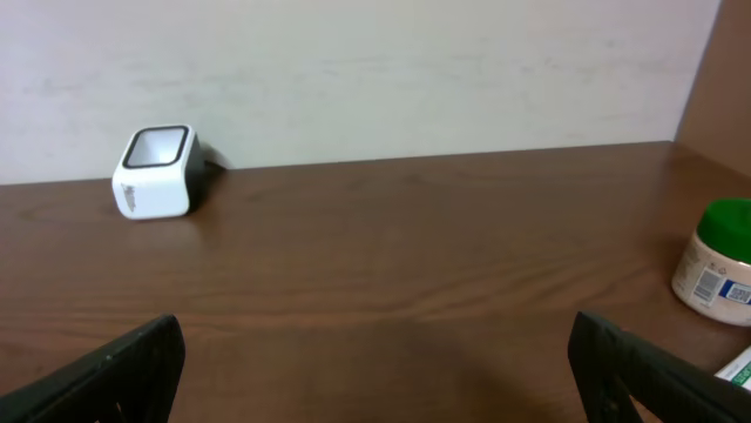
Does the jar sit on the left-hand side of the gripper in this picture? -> No.
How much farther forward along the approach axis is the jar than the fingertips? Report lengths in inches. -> 6.9 inches.
